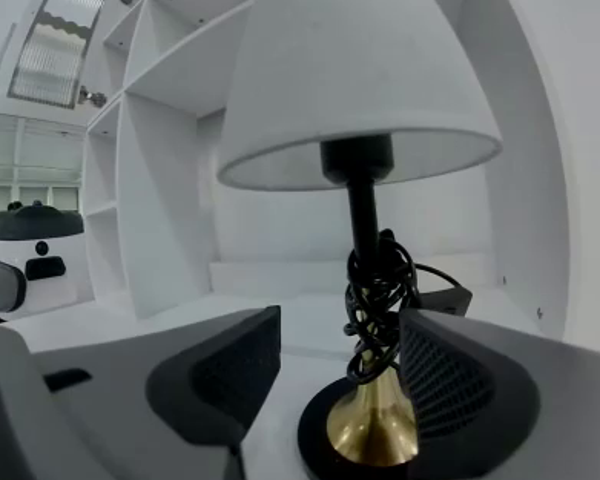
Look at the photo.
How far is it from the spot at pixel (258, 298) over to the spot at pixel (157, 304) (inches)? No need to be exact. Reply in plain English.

Taking depth into account, the spot at pixel (258, 298) and the spot at pixel (157, 304) are 9 inches apart.

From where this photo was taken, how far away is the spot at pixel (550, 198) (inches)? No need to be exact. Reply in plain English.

The estimated depth of the spot at pixel (550, 198) from the camera is 6 inches.

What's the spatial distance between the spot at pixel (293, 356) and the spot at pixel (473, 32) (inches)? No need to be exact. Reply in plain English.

The distance of the spot at pixel (293, 356) from the spot at pixel (473, 32) is about 23 inches.

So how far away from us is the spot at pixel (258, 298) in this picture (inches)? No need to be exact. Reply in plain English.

In camera coordinates, the spot at pixel (258, 298) has a depth of 23 inches.

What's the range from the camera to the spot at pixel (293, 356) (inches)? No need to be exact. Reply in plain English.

The estimated depth of the spot at pixel (293, 356) from the camera is 13 inches.

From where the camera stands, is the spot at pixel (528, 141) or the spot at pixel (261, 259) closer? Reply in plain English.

Comparing the spot at pixel (528, 141) and the spot at pixel (261, 259), the smaller distance from the camera belongs to the spot at pixel (528, 141).

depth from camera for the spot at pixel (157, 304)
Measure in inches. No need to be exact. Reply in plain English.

The camera is separated from the spot at pixel (157, 304) by 20 inches.

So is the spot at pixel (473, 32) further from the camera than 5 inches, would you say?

yep

